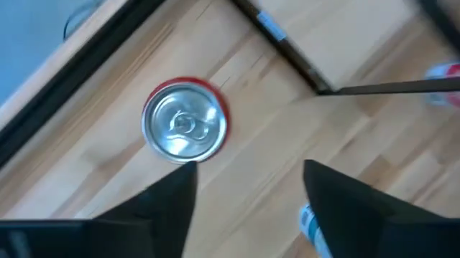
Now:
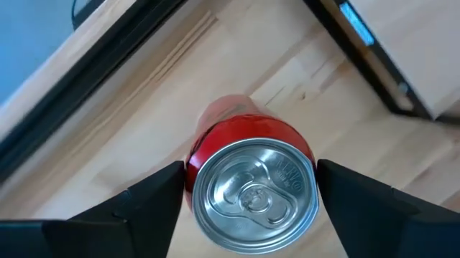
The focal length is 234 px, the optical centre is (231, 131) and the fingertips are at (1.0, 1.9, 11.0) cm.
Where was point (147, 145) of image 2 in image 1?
[124, 127]
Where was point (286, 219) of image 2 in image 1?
[206, 136]
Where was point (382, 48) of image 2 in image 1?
[290, 41]
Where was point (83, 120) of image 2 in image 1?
[72, 109]
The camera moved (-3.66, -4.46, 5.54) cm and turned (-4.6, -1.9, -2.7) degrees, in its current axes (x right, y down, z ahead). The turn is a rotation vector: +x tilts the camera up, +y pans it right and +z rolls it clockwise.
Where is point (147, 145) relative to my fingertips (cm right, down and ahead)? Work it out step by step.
Same point in image 1: (124, 127)
Lens distortion: small
Without the rotation = (124, 127) rotated by (4.6, 1.9, 2.7) degrees = (133, 104)
Shift in y = 104 - 145 = -41 px
Pixels from centre = 104 - 131 = -27 px
Depth = (focal length * move down - pixels from centre * move ahead) / shift = (234 * (-4.46) - (-27) * 5.54) / (-41) = (-1043.64 - (-149.58)) / (-41) = -894.06 / (-41) = 21.8 cm
Right of the camera = (x - centre x) * depth / focal length = (147 - 231) * 21.8 / 234 = -7.8 cm
Down from the camera = (y - centre y) * depth / focal length = (145 - 131) * 21.8 / 234 = 1.3 cm
Offset = (right, down, depth) - fingertips = (-7.8, 1.3, 21.8) - (1.0, 1.9, 11.0) = (-8.8, -0.6, 10.8) cm
Between the fingers? no
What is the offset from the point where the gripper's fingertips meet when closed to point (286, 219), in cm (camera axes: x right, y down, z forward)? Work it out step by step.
Same point in image 1: (206, 136)
Lens distortion: small
Without the rotation = (206, 136) rotated by (4.6, 1.9, 2.7) degrees = (214, 116)
Shift in y = 116 - 219 = -103 px
Pixels from centre = 116 - 131 = -15 px
Depth = (focal length * move down - pixels from centre * move ahead) / shift = (234 * (-4.46) - (-15) * 5.54) / (-103) = (-1043.64 - (-83.1)) / (-103) = -960.54 / (-103) = 9.3 cm
Right of the camera = (x - centre x) * depth / focal length = (286 - 231) * 9.3 / 234 = 2.2 cm
Down from the camera = (y - centre y) * depth / focal length = (219 - 131) * 9.3 / 234 = 3.5 cm
Offset = (right, down, depth) - fingertips = (2.2, 3.5, 9.3) - (1.0, 1.9, 11.0) = (1.2, 1.6, -1.7) cm
Between the fingers? yes
